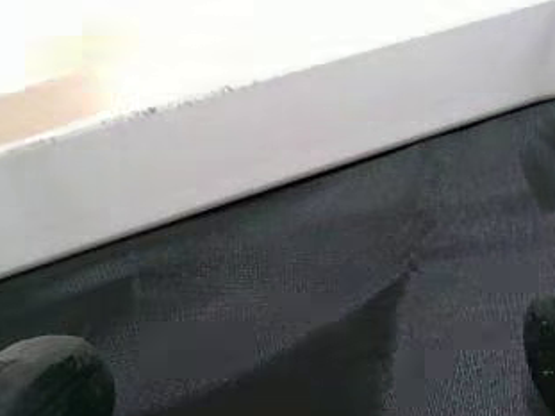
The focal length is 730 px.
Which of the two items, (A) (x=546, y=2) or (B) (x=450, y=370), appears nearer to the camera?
(B) (x=450, y=370)

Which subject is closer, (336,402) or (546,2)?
(336,402)

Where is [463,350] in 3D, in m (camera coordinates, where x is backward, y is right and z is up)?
(-0.130, 0.034, -0.026)

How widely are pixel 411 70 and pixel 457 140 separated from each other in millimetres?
26

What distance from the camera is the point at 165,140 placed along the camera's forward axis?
0.171m

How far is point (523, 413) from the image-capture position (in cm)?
11.4

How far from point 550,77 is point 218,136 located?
10.0 cm

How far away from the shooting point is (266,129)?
0.594ft

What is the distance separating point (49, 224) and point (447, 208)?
95 millimetres

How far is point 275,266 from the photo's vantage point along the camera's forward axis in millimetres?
163

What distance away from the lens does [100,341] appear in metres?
0.147

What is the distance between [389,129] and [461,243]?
0.154 ft

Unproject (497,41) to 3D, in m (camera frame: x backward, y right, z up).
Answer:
(-0.198, 0.058, 0.043)

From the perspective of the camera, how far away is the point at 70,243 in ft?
0.572

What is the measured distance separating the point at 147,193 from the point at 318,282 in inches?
1.95

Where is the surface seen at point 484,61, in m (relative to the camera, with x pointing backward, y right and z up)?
(-0.200, 0.055, 0.039)

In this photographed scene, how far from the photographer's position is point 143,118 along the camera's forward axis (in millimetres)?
167

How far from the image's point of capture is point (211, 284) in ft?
0.526

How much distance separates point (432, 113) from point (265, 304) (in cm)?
8.1

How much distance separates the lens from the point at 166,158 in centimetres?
17.3
